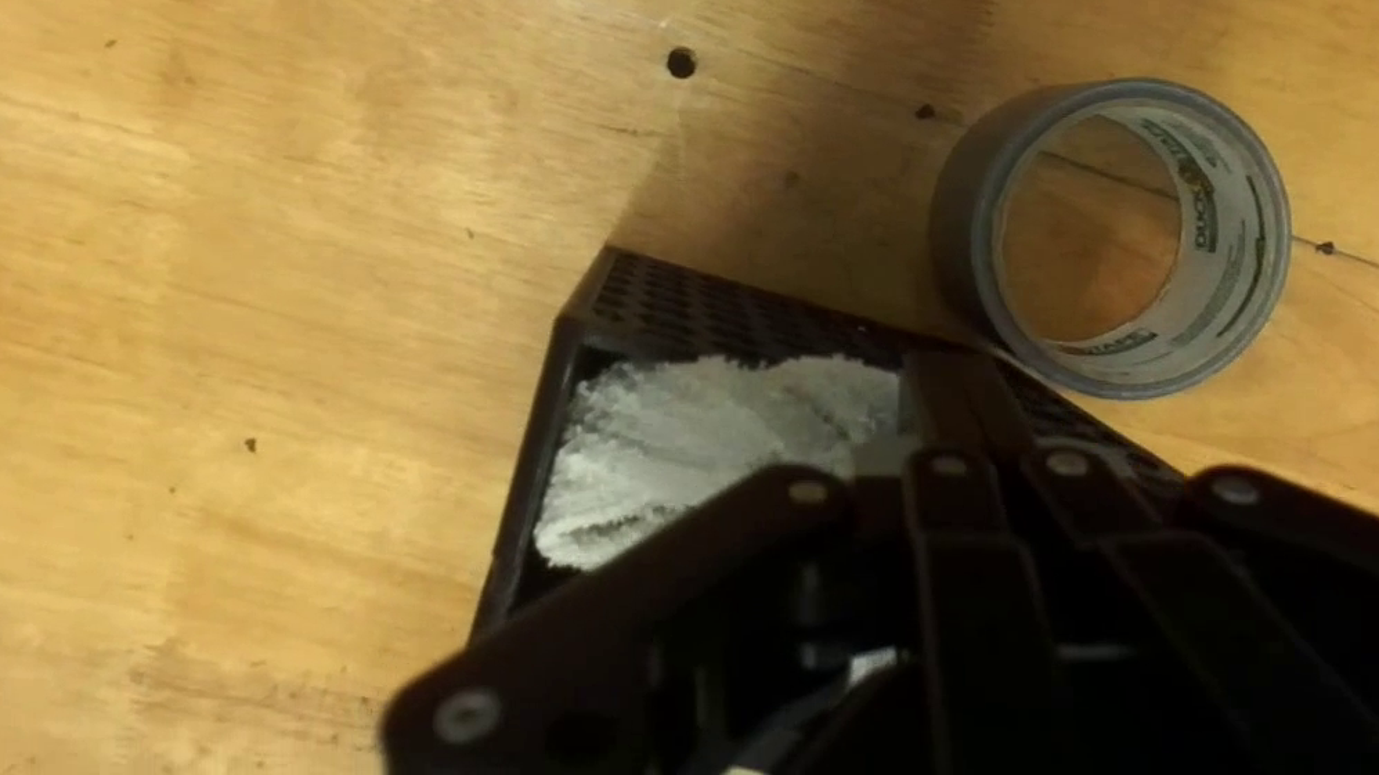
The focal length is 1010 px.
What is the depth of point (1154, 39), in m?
0.322
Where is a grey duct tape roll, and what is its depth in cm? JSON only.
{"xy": [1172, 348], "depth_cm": 30.3}
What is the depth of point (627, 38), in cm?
30.8
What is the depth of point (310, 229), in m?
0.308
